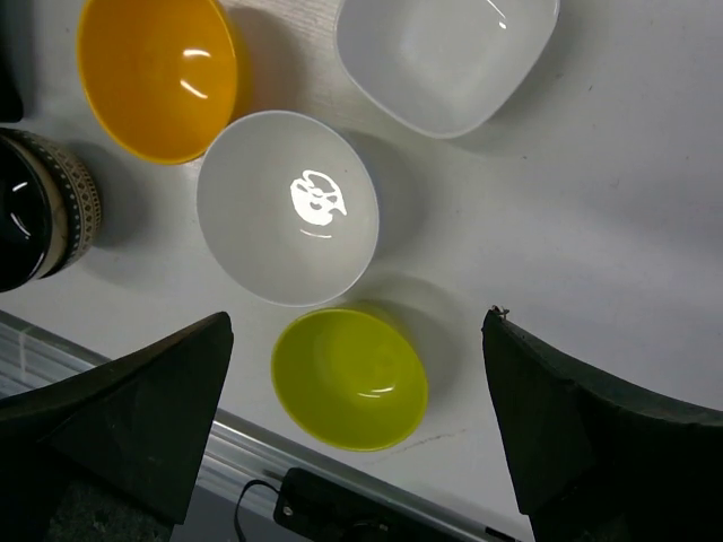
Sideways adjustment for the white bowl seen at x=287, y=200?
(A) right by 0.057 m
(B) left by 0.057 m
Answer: B
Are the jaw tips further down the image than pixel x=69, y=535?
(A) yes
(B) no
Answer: B
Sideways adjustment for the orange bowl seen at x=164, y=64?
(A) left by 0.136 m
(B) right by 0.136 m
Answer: A
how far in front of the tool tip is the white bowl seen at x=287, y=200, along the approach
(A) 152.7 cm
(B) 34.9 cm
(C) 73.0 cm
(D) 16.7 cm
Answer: D
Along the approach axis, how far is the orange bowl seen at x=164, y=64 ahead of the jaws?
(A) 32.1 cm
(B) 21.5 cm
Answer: B
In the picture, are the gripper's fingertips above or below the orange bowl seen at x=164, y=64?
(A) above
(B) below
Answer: B
